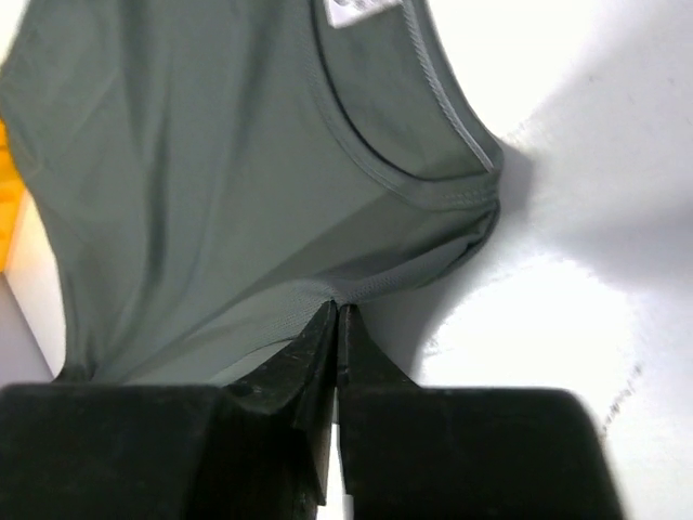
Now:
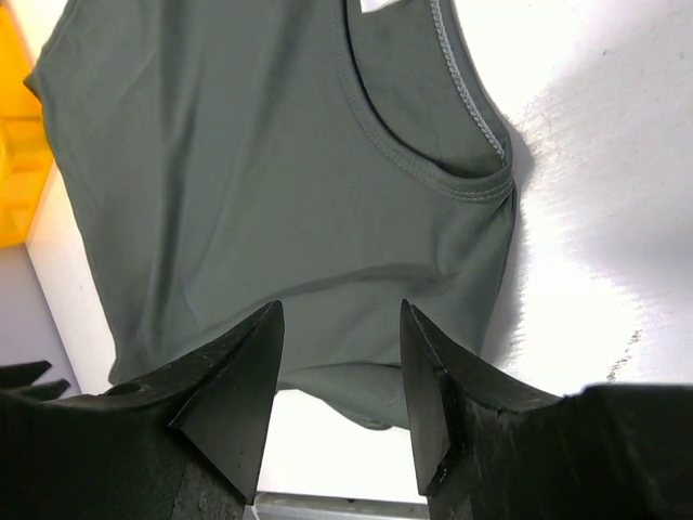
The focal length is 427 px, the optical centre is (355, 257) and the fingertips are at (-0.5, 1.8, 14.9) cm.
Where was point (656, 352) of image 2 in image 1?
[660, 385]
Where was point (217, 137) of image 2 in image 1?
[191, 162]
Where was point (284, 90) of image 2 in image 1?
[258, 112]
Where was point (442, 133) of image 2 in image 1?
[428, 151]
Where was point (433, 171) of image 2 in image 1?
[421, 189]
